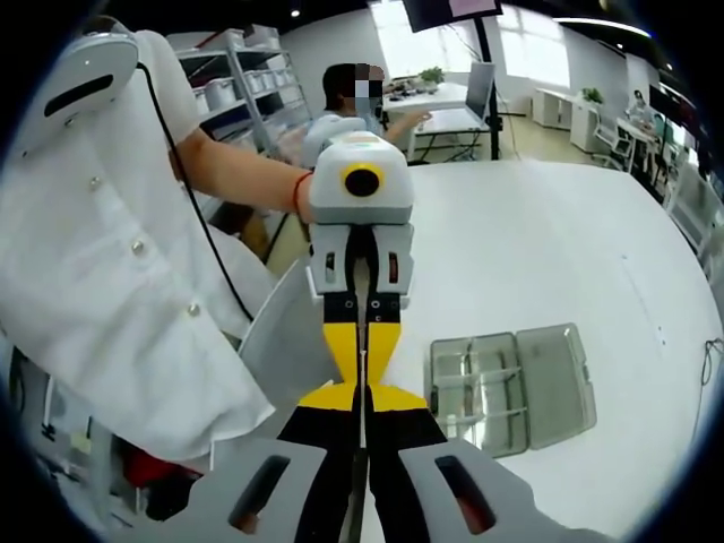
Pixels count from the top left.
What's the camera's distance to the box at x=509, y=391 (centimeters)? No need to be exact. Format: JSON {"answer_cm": 25}
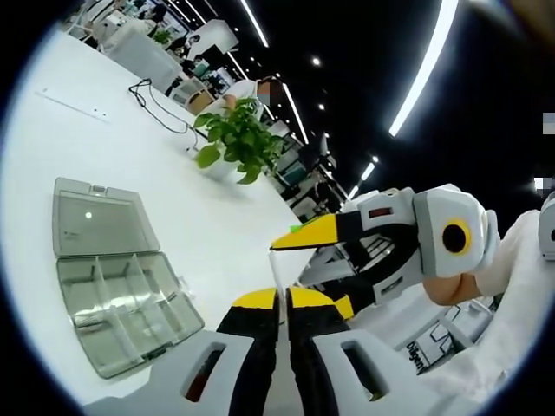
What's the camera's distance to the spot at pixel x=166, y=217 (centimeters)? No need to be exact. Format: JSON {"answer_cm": 31}
